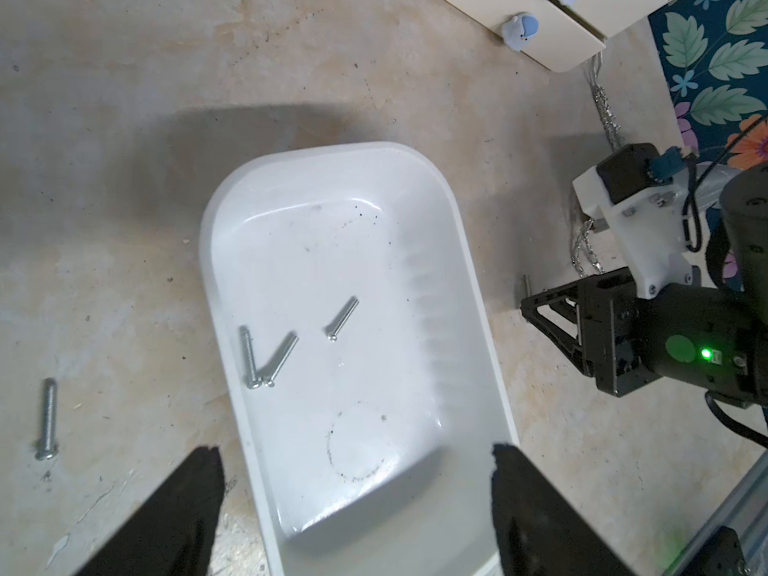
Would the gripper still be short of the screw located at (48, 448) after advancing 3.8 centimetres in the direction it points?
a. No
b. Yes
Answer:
b. Yes
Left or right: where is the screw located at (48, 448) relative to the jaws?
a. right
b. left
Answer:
b. left
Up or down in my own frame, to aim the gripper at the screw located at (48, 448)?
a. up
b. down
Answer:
b. down
